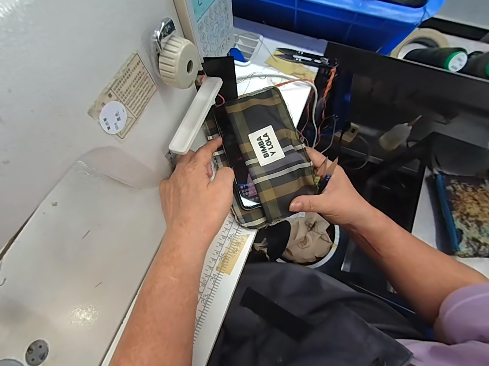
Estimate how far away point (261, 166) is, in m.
0.279
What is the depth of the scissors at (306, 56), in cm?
35.2
